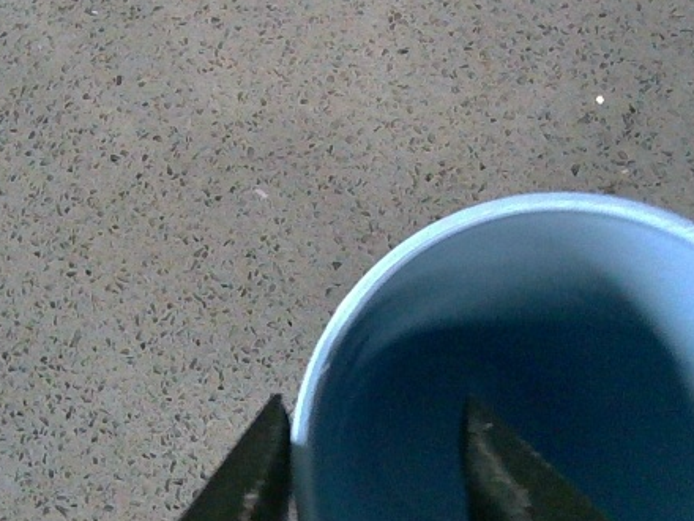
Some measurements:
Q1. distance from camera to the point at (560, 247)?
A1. 0.096 meters

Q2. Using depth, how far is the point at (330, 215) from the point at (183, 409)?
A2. 0.079 meters

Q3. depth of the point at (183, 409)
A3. 0.193 meters

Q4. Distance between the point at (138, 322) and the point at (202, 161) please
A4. 0.060 meters

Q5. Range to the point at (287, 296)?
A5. 0.204 meters

